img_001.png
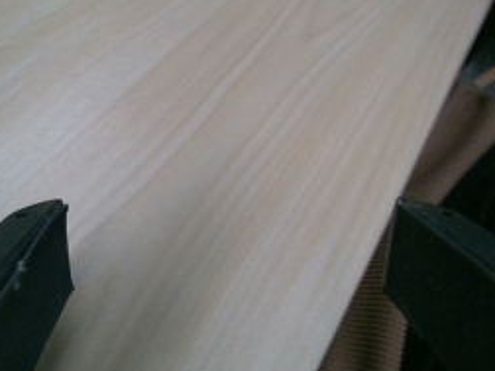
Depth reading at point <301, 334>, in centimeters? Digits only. 14
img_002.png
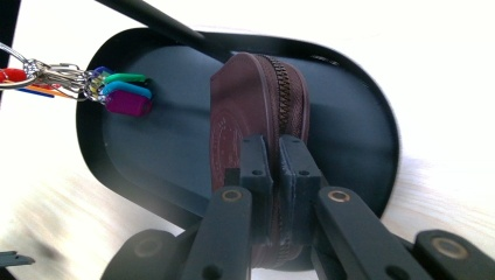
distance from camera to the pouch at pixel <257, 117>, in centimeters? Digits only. 12
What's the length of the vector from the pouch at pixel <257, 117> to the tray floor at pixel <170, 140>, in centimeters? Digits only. 14
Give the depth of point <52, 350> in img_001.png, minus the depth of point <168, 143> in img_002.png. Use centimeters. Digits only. -14
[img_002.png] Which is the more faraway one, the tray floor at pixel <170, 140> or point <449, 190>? tray floor at pixel <170, 140>
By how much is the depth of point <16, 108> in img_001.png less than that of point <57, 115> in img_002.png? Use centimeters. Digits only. 20
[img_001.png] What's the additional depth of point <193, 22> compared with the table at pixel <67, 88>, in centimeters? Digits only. 4
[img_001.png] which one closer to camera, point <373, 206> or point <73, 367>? point <73, 367>
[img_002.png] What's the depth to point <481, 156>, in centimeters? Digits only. 14
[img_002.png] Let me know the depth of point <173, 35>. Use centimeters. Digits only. 17
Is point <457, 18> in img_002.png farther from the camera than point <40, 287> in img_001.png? Yep
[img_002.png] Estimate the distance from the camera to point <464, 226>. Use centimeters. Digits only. 14
